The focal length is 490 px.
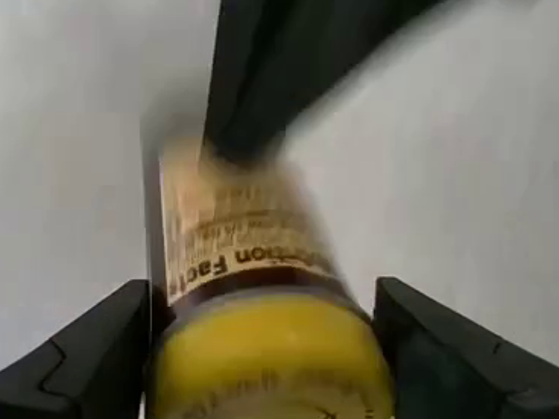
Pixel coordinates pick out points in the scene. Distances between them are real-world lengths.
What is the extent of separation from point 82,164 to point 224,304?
0.18 m

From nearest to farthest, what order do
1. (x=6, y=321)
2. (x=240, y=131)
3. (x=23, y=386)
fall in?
1. (x=23, y=386)
2. (x=240, y=131)
3. (x=6, y=321)

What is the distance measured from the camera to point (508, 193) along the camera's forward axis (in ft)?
1.02

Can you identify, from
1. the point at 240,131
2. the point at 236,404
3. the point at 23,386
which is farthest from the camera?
the point at 240,131

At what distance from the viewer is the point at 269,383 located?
81 mm

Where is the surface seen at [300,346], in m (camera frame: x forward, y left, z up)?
(0.082, -0.003, -0.023)

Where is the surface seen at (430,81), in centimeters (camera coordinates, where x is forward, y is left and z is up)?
(29.7, -8.6, 7.4)

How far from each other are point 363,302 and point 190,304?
0.04 meters

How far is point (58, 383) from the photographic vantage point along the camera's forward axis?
0.06 meters

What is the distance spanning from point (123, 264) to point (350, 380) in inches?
7.27

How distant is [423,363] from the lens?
8.1 cm

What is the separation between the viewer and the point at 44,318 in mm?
233

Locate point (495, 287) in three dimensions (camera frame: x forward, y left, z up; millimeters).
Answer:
(310, -128, -47)

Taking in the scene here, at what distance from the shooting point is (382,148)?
288 millimetres

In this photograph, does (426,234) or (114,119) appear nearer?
(114,119)

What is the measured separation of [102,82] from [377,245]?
17.3 centimetres

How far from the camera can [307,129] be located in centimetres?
27.4

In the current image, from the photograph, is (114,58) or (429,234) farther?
(429,234)

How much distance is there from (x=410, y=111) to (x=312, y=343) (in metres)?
0.23

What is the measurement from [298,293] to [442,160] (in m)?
0.23

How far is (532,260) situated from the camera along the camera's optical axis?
31.7cm

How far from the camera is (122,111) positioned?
0.24 meters

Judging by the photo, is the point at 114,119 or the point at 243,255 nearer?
the point at 243,255
